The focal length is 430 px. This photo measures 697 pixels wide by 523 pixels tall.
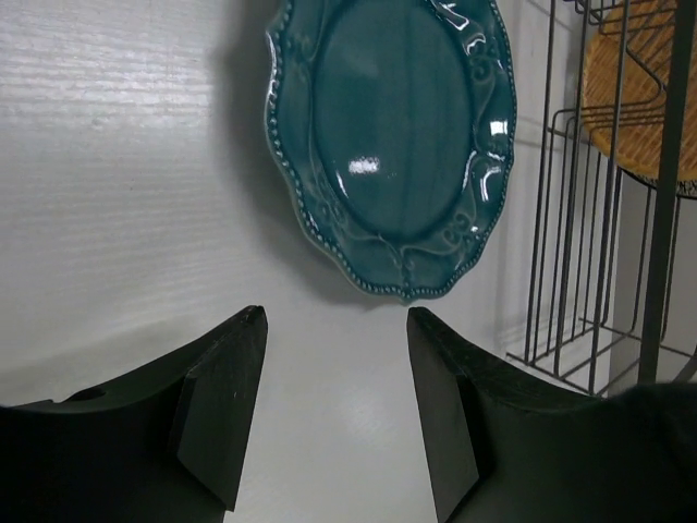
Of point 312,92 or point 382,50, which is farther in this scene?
point 382,50

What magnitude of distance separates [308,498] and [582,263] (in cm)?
40.1

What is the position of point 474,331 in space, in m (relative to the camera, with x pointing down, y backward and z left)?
(0.050, -0.329, -0.095)

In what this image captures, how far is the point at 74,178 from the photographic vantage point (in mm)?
140

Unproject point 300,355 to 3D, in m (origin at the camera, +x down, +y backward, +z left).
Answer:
(0.044, -0.215, 0.026)

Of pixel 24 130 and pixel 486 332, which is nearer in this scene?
pixel 24 130

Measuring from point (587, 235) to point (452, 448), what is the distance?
18.59 inches

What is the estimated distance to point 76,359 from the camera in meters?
0.147

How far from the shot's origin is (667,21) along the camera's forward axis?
354 millimetres

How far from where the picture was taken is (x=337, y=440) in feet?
0.787

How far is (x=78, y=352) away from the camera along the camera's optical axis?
0.483 feet

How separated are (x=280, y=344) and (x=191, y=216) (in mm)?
75

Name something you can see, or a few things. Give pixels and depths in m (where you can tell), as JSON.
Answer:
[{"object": "black wire dish rack", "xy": [588, 219]}, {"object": "orange plate", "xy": [642, 87], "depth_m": 0.369}, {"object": "scalloped dark teal plate", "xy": [408, 141], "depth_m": 0.243}]

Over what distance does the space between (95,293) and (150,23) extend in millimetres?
98

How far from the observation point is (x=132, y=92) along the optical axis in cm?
14.9

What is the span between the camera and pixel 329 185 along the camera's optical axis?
0.205 meters

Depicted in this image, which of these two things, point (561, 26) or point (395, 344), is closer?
point (395, 344)

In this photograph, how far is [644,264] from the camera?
58.1 cm
